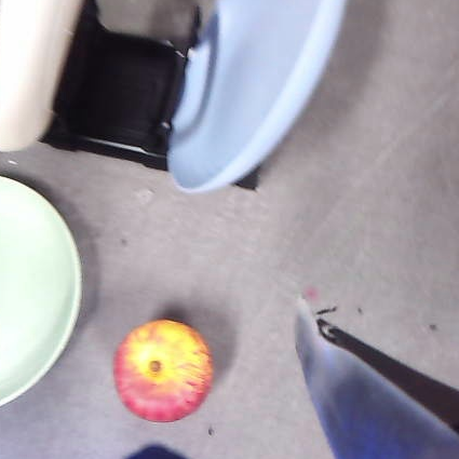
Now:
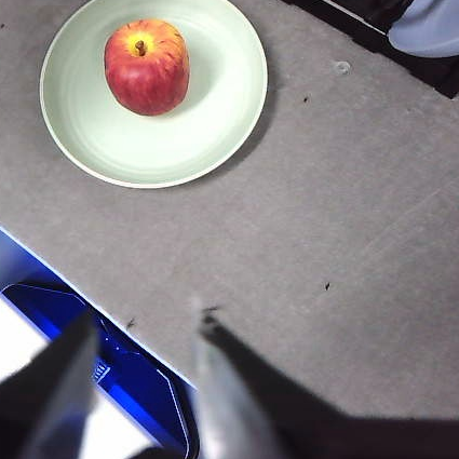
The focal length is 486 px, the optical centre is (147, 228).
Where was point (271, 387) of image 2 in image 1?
on the gripper
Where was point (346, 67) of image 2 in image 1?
[148, 195]
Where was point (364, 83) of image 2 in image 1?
[171, 205]
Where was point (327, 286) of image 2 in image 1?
[211, 430]
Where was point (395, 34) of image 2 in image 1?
[174, 158]
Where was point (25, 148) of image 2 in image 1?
out of view
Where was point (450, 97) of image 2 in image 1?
[254, 189]
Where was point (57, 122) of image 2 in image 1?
out of view
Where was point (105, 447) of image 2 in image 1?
out of view
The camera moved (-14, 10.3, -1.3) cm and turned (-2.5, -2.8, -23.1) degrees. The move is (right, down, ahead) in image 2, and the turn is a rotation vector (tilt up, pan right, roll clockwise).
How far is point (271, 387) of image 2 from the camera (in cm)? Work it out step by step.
Match in image 1: it moves with the camera, so can't triangulate
Estimated depth ≈ 9.0 cm
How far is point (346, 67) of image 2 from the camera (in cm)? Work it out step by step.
Match in image 1: (148, 195)
Lens distortion: small
Without the rotation = (148, 195) rotated by (2.5, 2.8, 23.1) degrees = (188, 182)
Disparity in x = 188 - 346 = -158 px
Pixels from centre = 188 - 147 = 41 px
Depth = (focal length · move right - pixels from centre · move ahead) / disparity = (486 · (-14) - 41 · (-1.3)) / (-158) = (-6804 - (-53.3)) / (-158) = -6750.7 / (-158) = 42.7 cm
